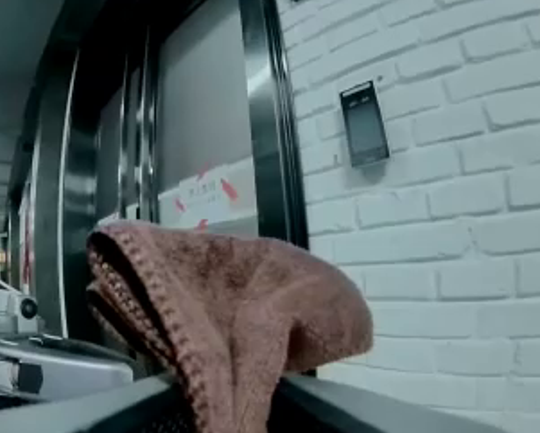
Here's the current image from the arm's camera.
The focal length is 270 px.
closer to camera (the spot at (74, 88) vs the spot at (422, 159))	spot at (422, 159)
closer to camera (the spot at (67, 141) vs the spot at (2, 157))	spot at (67, 141)
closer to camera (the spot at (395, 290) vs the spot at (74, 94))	spot at (395, 290)
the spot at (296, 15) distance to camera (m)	0.61
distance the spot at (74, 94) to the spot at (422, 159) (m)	2.62
